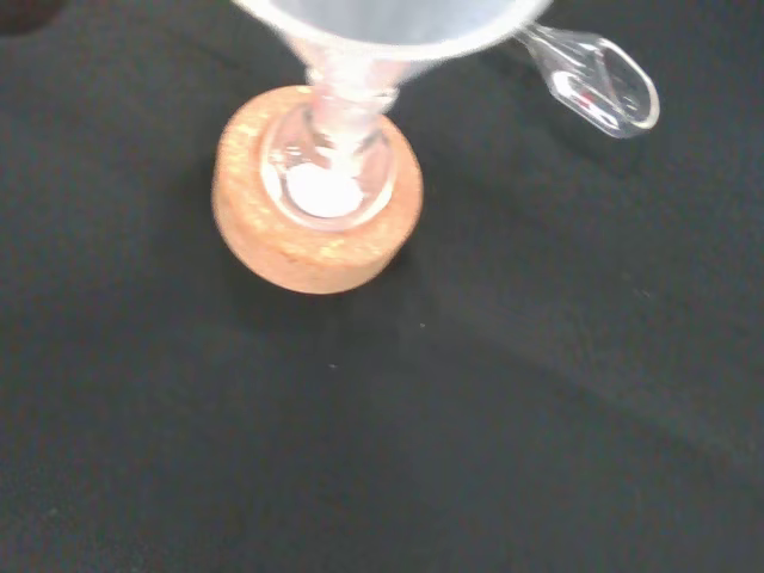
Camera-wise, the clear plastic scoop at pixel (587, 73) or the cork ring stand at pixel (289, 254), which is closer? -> The cork ring stand
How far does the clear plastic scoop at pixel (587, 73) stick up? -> ~26 mm
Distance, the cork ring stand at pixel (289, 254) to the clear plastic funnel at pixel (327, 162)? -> ~36 mm
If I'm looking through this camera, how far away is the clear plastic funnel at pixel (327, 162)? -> ~255 mm
